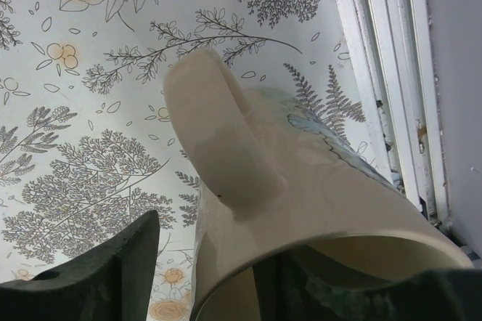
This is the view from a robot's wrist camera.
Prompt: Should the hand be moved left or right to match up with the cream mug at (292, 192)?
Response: Right.

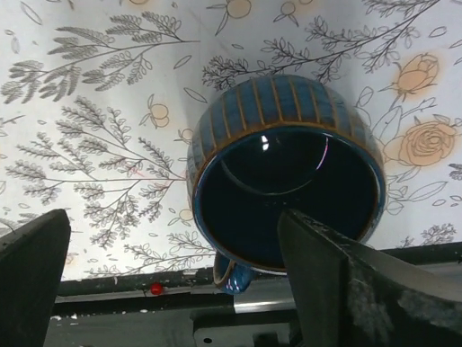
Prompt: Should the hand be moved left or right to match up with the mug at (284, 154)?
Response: Right.

